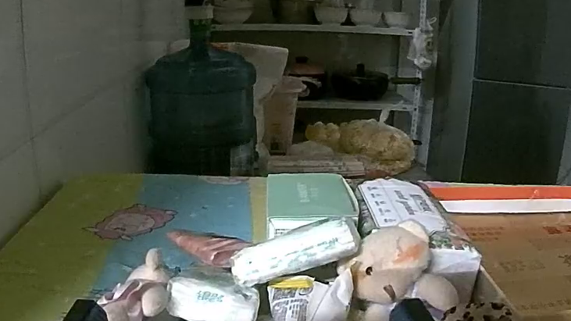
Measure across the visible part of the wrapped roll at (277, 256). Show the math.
True span ≈ 8.0 cm
Endpoints: (231, 271), (356, 231)
Apparent span = √((356 - 231)² + (271 - 231)²) = 131 px
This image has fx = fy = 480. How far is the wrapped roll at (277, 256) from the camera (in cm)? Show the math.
Depth = focal length · true span / apparent span = 480 · 8.0 / 131 = 29.3 cm
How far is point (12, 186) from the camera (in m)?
0.462
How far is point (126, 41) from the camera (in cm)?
91.6
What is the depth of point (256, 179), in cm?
58.4
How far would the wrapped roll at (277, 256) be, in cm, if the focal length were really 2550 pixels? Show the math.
Depth = focal length · true span / apparent span = 2550 · 8.0 / 131 = 155.7 cm
